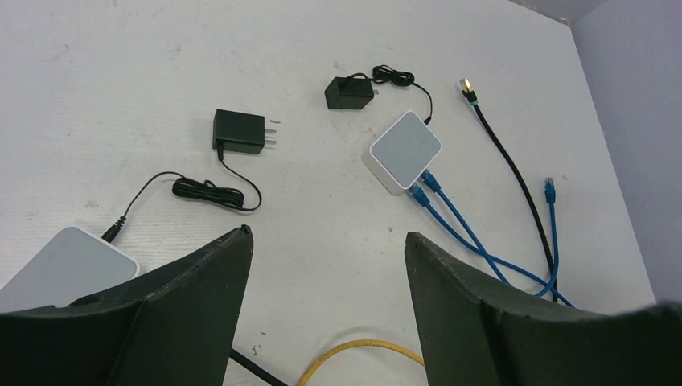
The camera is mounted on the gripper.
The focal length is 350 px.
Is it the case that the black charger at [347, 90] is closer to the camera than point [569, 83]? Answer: Yes
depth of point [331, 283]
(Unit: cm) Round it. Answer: 37 cm
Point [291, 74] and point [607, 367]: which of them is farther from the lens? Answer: Point [291, 74]
